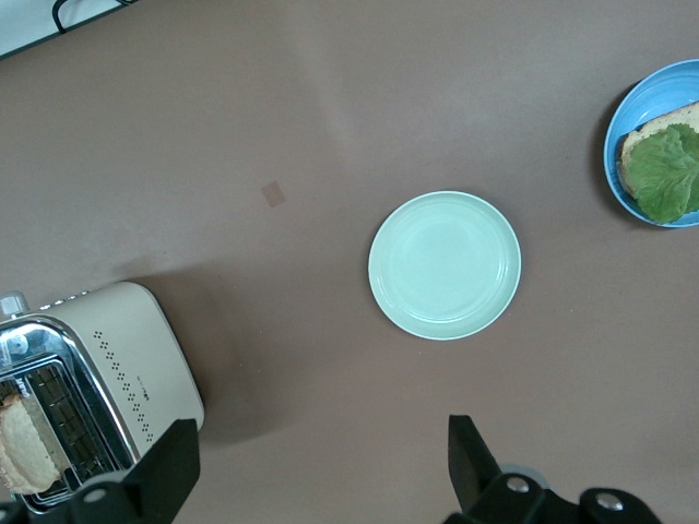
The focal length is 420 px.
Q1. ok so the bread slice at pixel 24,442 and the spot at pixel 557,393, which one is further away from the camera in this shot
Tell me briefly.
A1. The spot at pixel 557,393 is farther.

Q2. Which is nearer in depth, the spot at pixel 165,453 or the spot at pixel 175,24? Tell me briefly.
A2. The spot at pixel 165,453 is in front.

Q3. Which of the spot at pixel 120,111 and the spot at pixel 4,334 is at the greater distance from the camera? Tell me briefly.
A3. Looks like the spot at pixel 120,111.

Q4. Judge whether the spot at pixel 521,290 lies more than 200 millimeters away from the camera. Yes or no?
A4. Yes.

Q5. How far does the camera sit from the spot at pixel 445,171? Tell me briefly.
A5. I'd estimate 555 millimeters.

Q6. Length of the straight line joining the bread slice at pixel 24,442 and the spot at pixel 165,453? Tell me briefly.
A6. Around 427 millimeters, point to point.

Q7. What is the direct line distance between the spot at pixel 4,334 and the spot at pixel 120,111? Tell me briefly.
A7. About 308 millimeters apart.

